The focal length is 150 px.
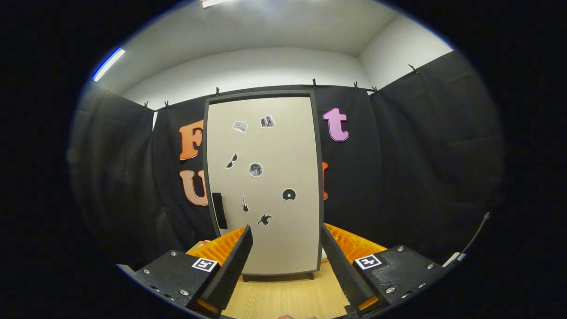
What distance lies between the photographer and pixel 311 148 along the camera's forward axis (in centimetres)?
37.3

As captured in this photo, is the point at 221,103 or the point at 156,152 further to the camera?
the point at 156,152

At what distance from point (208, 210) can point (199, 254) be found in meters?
0.96

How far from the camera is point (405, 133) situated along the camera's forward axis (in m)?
0.75

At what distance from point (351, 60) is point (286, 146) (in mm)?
1506

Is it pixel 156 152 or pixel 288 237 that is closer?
pixel 288 237

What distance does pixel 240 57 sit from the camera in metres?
1.07

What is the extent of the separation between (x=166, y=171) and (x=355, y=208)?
1446 millimetres

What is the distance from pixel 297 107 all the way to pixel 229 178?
0.28 m

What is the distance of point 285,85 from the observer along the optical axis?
96.1 centimetres

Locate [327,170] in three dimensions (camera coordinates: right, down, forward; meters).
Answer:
(0.285, 0.083, 0.948)

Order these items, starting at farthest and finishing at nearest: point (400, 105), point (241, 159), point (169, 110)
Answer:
point (169, 110) → point (400, 105) → point (241, 159)

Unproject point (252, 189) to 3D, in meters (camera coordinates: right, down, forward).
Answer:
(-0.079, 0.087, 0.368)

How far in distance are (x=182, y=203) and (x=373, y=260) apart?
1171 millimetres

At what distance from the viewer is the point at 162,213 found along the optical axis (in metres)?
0.80

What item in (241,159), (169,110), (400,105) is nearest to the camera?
(241,159)

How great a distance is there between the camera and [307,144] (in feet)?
1.22

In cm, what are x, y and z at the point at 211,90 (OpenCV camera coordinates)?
(-58.1, -64.5, 100.4)

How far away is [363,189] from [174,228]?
1475 mm

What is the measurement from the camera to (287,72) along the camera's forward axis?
1050 millimetres

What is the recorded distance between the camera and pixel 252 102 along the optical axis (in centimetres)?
37.0

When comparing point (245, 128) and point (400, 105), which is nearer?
point (245, 128)

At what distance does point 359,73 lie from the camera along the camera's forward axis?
107.6 centimetres
